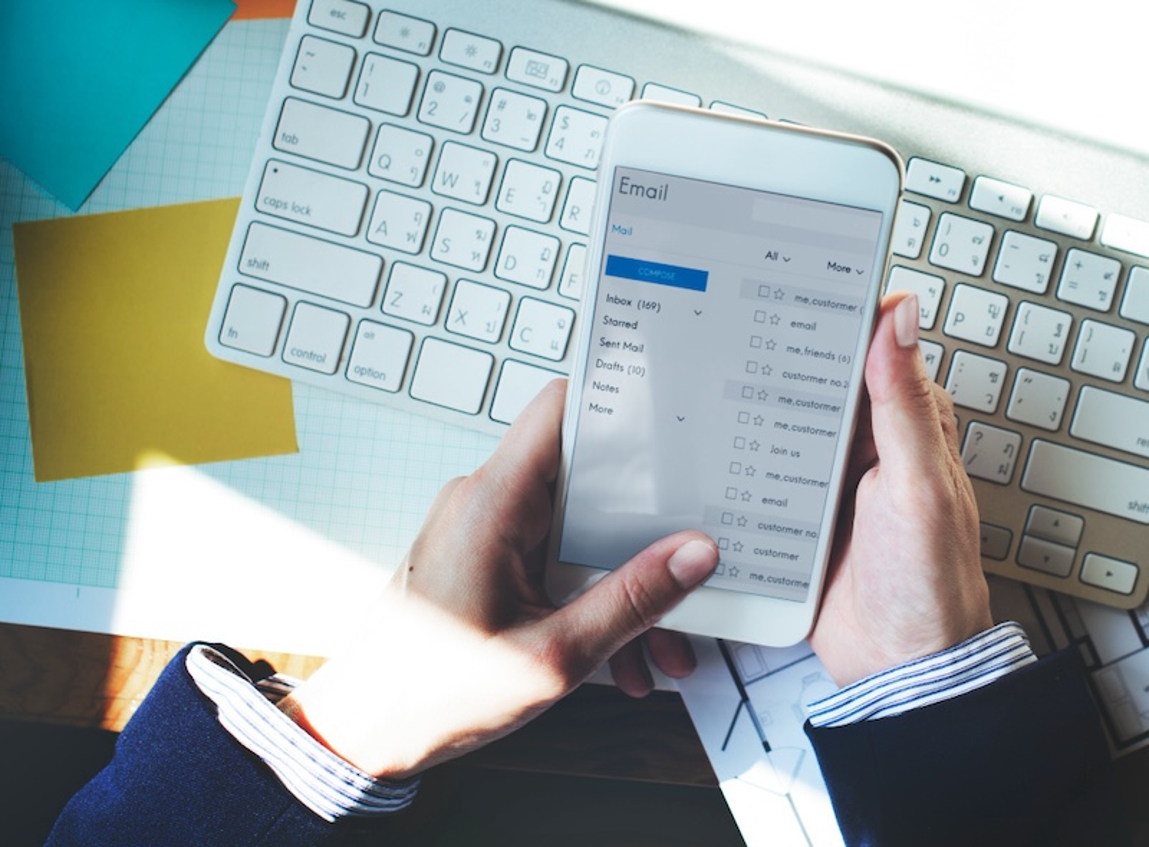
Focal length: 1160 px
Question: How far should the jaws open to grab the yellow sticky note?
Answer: 79 mm.

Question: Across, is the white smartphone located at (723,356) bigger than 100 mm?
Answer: No.

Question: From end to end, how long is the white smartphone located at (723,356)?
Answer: 124 mm.

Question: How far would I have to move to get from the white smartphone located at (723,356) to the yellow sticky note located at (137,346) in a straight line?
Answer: 172 mm.

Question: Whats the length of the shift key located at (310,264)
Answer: 39 mm.

